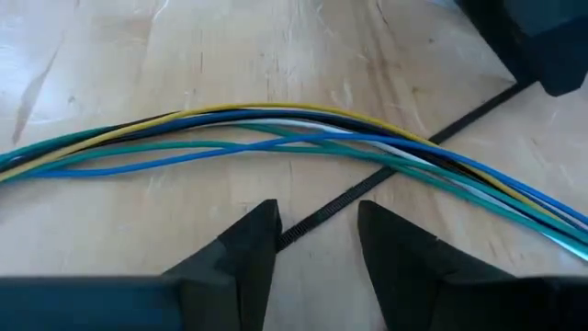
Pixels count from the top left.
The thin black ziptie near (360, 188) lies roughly 0.02 metres from the fingertips.
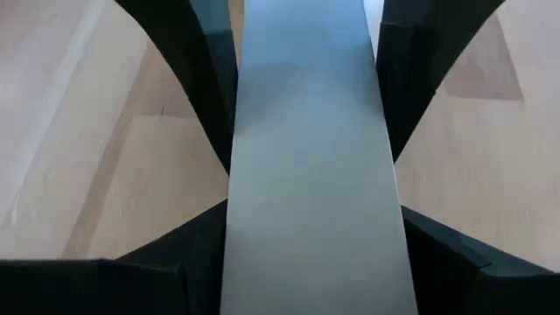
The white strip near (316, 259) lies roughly 0.04 metres from the fingertips.
